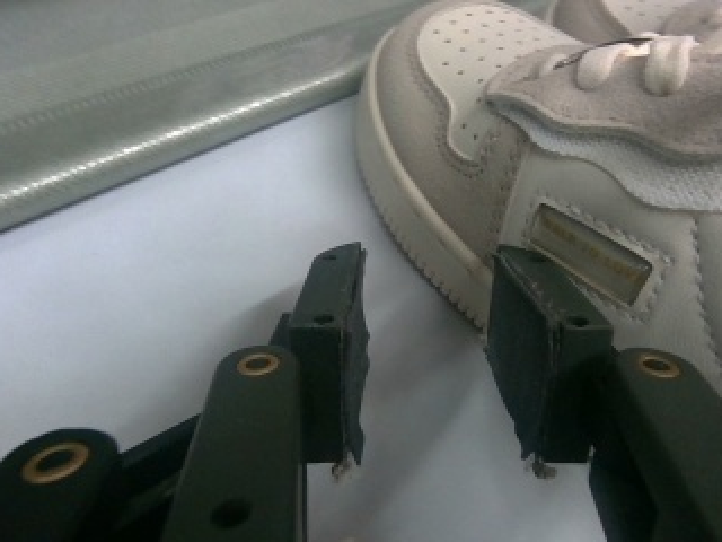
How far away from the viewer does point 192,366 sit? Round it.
Close to 0.11 m.
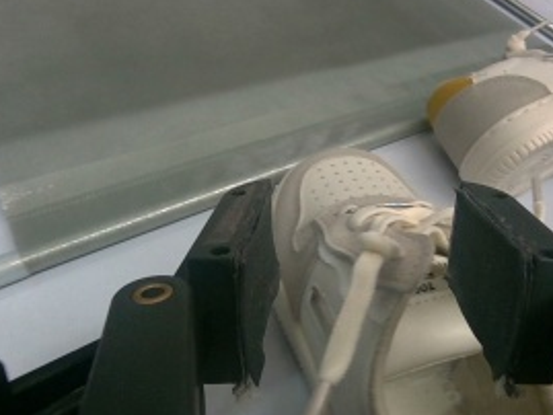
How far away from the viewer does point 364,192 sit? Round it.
Close to 0.18 m.
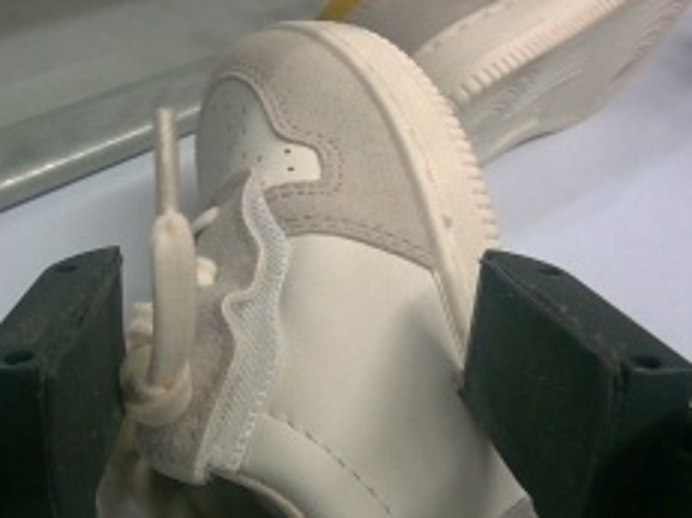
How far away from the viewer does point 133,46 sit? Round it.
Close to 0.24 m.
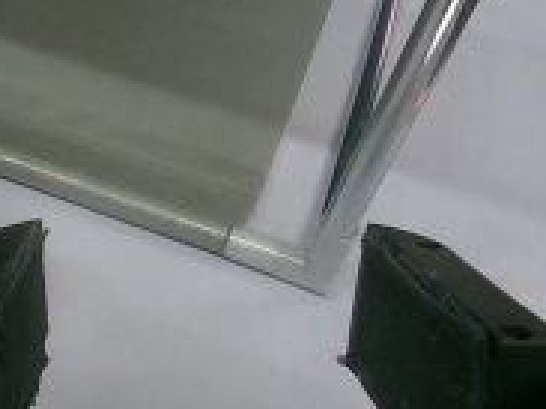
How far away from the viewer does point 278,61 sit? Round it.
Close to 0.30 m.
